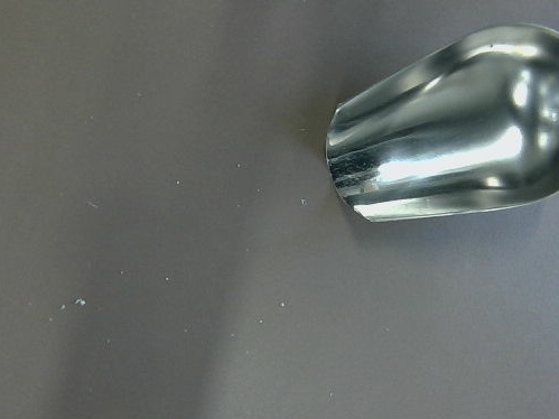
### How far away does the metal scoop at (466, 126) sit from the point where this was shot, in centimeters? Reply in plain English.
From the viewpoint of this photo, the metal scoop at (466, 126) is 29 centimeters away.

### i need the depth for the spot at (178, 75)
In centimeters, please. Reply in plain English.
The distance between the camera and the spot at (178, 75) comes out to 31 centimeters.

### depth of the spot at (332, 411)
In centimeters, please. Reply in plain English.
The photo places the spot at (332, 411) at a depth of 31 centimeters.

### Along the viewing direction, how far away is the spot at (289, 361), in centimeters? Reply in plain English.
The distance between the camera and the spot at (289, 361) comes out to 31 centimeters.

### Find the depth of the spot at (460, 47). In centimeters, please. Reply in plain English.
The distance between the lens and the spot at (460, 47) is 28 centimeters.

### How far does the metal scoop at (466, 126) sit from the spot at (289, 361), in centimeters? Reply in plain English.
Going straight from the spot at (289, 361) to the metal scoop at (466, 126) covers 17 centimeters.

